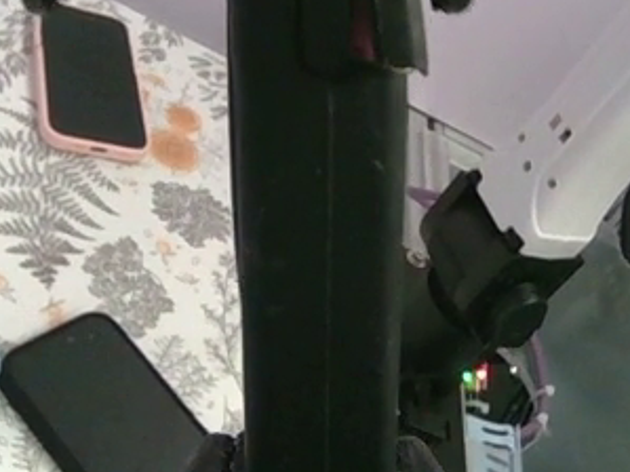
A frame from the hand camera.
<question>camera to the spot at pixel column 152, row 422 distance pls
(Unit: centimeters) Tell me briefly.</question>
<answer>Somewhere near 48.4 cm.</answer>
<question>Compute the depth of the spot at pixel column 340, row 266 in camera coordinates. (Unit: centimeters) Answer in a sentence.</question>
<answer>The spot at pixel column 340, row 266 sits about 6.9 cm away.</answer>
<question>which of the spot at pixel column 357, row 5 and the spot at pixel column 62, row 119 does the camera see from farther away
Answer in a sentence.</question>
<answer>The spot at pixel column 62, row 119 sits farther back.</answer>
<question>From the camera's point of view, is the spot at pixel column 171, row 146 more than 200 cm away? Reply YES or NO.</question>
<answer>NO</answer>
<question>which is deeper the spot at pixel column 449, row 437 or the spot at pixel column 194, row 95
Answer in a sentence.</question>
<answer>The spot at pixel column 194, row 95 lies farther out.</answer>
<question>How far from the spot at pixel column 194, row 95 is the spot at pixel column 152, row 422? (Unit: centimeters) Tell me briefly.</question>
<answer>Roughly 30.5 cm.</answer>
<question>distance from the spot at pixel column 171, row 146 to the spot at pixel column 340, row 266? (Unit: centimeters) Tell me briefly.</question>
<answer>Roughly 59.8 cm in a straight line.</answer>
